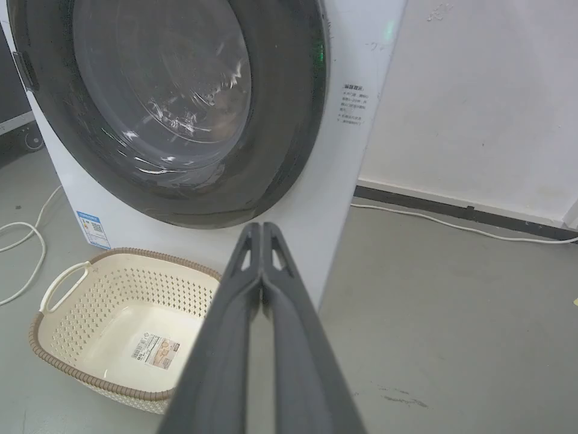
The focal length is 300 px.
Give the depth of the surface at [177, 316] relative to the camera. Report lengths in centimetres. 62 cm
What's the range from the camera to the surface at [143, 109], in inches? 19 in
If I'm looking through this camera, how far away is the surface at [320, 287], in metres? 0.58 m
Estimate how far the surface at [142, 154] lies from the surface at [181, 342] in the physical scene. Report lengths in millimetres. 380 mm
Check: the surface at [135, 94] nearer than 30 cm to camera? no
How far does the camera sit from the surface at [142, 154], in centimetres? 50 cm
